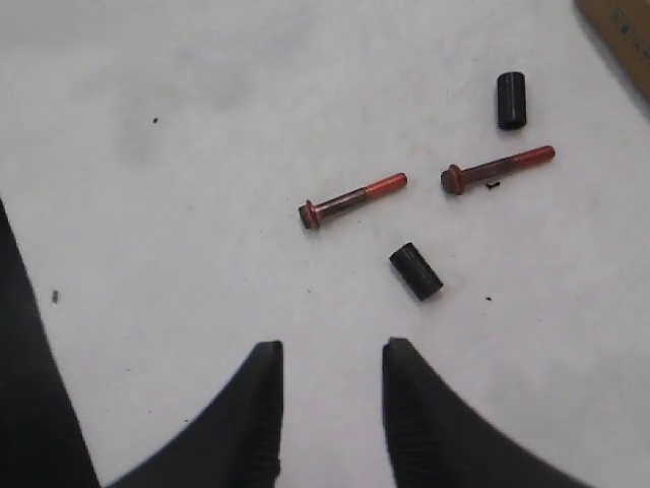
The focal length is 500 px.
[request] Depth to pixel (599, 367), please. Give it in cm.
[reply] 31
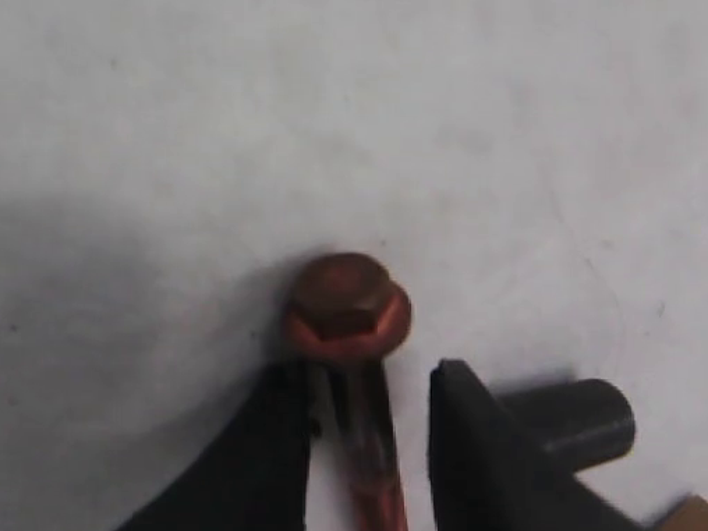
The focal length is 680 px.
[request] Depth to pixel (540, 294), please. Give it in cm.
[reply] 14
